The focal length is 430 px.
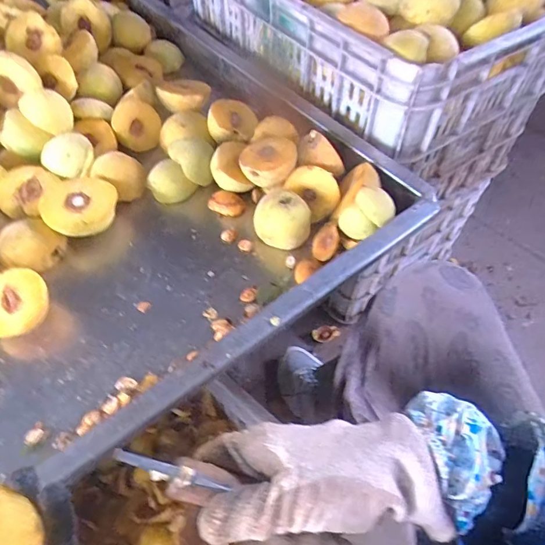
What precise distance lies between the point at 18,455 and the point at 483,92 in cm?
63.4

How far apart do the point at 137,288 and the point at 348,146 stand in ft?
0.964

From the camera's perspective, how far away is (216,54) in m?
0.648

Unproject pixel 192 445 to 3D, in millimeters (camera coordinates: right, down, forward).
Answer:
(-105, 226, 567)

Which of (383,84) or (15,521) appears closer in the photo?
(15,521)

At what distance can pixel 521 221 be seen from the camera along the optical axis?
3.614 feet

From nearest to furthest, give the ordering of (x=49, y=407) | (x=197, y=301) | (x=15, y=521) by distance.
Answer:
(x=15, y=521), (x=49, y=407), (x=197, y=301)

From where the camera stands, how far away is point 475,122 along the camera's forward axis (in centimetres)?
60.5

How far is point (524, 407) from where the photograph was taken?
0.342m

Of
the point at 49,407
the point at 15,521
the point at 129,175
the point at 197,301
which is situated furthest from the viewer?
the point at 129,175

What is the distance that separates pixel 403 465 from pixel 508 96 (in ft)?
1.831

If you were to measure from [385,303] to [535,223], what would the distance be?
0.900 meters

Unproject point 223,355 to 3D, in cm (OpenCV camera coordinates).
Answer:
(-4.0, 6.8, 35.6)

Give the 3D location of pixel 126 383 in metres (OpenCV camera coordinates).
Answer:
(-0.131, 0.100, 0.390)

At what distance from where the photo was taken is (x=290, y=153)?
49.5 cm

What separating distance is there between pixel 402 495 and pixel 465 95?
0.459 m

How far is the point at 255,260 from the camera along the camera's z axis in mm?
481

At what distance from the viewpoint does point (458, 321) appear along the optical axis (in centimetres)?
35.1

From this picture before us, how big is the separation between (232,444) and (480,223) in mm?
1002

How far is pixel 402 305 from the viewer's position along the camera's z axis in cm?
38.0

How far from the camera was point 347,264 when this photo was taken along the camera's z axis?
0.408 metres

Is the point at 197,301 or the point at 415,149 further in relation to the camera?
the point at 415,149
